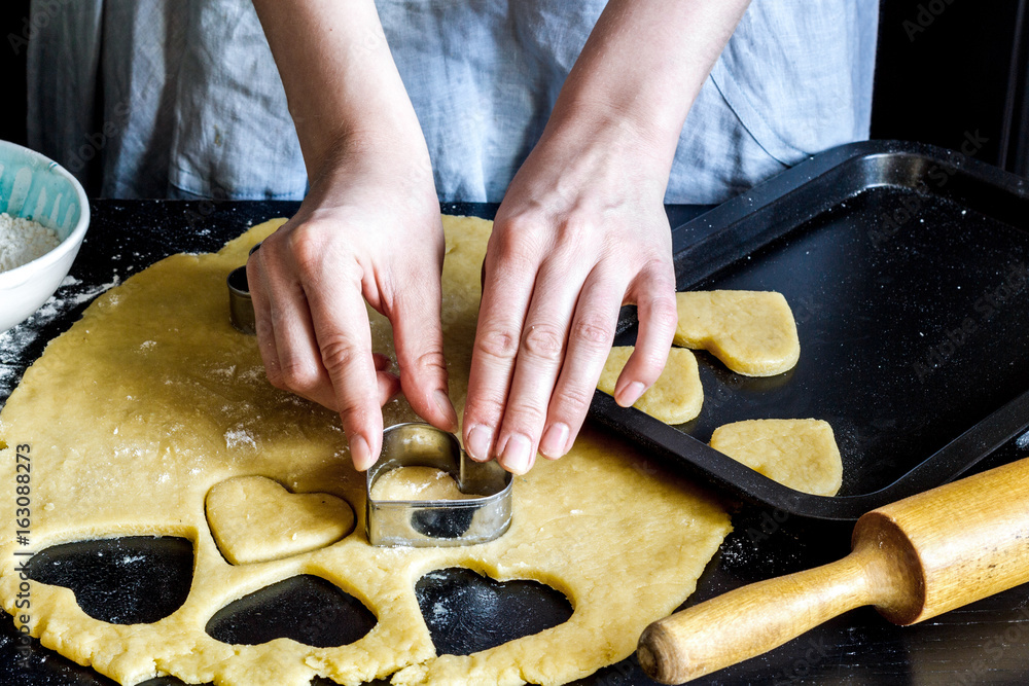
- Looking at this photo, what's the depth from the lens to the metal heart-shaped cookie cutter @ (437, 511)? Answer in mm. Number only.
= 609
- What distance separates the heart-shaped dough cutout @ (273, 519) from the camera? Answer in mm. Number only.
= 631
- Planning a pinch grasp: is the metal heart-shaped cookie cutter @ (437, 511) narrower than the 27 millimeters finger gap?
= No
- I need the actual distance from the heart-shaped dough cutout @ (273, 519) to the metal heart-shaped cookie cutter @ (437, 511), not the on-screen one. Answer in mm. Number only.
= 77
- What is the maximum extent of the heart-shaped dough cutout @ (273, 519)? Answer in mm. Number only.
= 64
